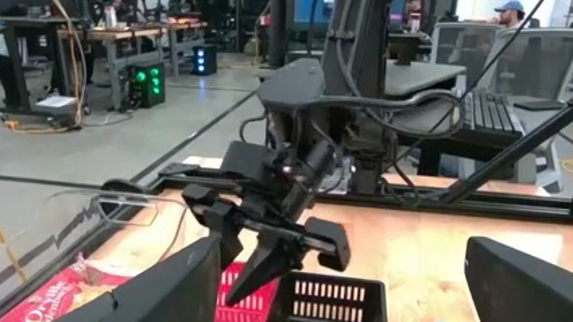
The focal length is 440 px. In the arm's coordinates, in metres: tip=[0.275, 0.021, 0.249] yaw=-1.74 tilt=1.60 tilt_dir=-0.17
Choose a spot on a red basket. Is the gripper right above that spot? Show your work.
Red basket: pixel (239, 319)
Spot straight below the gripper: below the picture
Gap right in the picture ≈ -0.071 m
Gap up in the picture ≈ 0.294 m
Picture right, in the arm's axes = (cos(yaw), sin(yaw)) = (cos(-1.74), sin(-1.74)) = (-0.168, -0.986)
Picture up, in the arm's axes = (-sin(yaw), cos(yaw)) = (0.986, -0.168)
Move = gap right · picture right + gap up · picture up = -0.071 · (-0.168, -0.986) + 0.294 · (0.986, -0.168) = (0.302, 0.021) m
Target = tip + move = (0.275, 0.021) + (0.302, 0.021) = (0.577, 0.042) m
Length of the move = √(0.302² + 0.021²) = 0.303 m
Lined up (within 0.02 m)? 0.303 ≥ 0.02, so no
